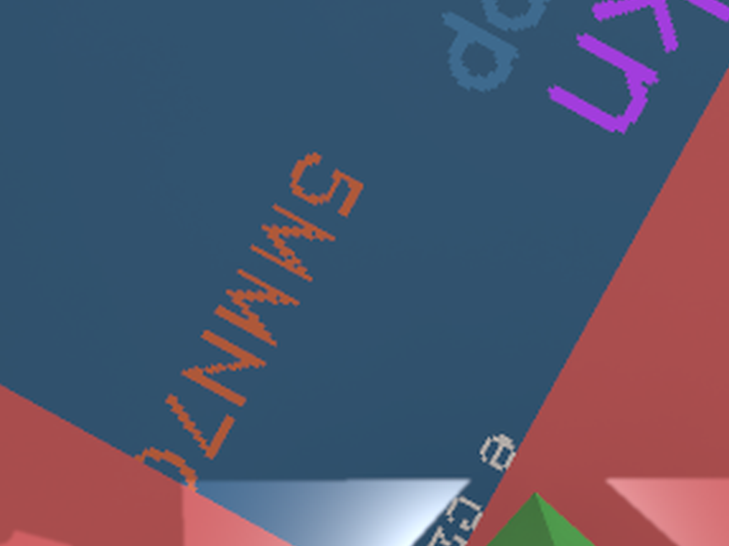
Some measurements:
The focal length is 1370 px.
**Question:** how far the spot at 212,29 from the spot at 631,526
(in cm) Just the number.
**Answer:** 8.6

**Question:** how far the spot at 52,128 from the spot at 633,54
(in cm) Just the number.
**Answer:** 7.7

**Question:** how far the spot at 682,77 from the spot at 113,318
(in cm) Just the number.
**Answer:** 8.2

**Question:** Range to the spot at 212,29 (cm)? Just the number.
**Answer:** 18.2

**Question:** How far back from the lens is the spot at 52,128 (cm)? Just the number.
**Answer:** 18.3

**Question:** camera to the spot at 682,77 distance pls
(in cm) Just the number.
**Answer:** 17.8

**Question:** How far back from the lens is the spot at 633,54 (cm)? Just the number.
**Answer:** 17.8

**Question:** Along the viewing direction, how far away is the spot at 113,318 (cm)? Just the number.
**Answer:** 18.3

